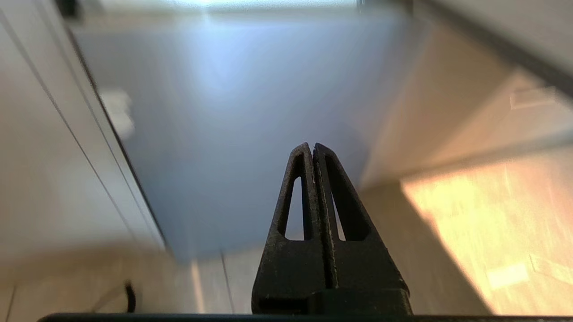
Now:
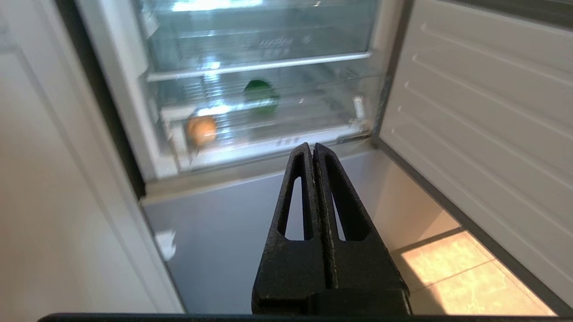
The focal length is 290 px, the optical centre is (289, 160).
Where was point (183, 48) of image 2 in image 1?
out of view
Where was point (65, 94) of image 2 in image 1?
out of view
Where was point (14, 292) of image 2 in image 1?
out of view
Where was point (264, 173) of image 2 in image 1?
[254, 16]
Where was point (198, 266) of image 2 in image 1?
[165, 153]
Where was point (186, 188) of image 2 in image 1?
[139, 16]
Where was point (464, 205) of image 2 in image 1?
[548, 42]
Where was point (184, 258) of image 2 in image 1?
[146, 138]
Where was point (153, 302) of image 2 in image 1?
[116, 203]
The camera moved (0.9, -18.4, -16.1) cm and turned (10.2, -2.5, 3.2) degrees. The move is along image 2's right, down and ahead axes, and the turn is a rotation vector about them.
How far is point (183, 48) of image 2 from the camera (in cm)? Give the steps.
Same point in image 1: out of view, so can't triangulate
Depth ≈ 55.5 cm
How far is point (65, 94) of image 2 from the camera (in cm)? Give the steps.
Same point in image 1: out of view, so can't triangulate
Depth ≈ 51.2 cm
